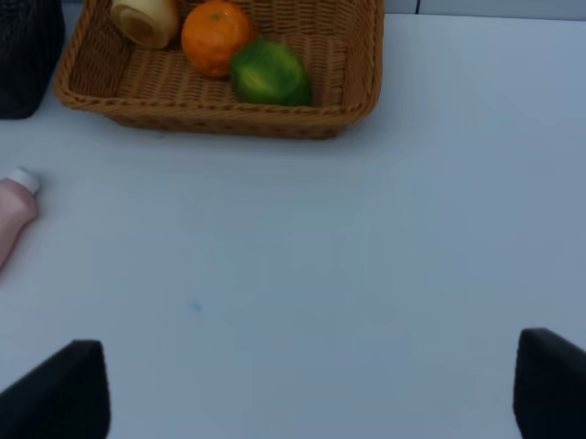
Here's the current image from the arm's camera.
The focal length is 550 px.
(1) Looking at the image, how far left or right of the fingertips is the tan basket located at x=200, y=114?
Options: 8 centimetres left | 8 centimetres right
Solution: 8 centimetres left
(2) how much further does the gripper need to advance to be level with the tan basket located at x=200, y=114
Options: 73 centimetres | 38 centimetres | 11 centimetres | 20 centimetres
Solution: 38 centimetres
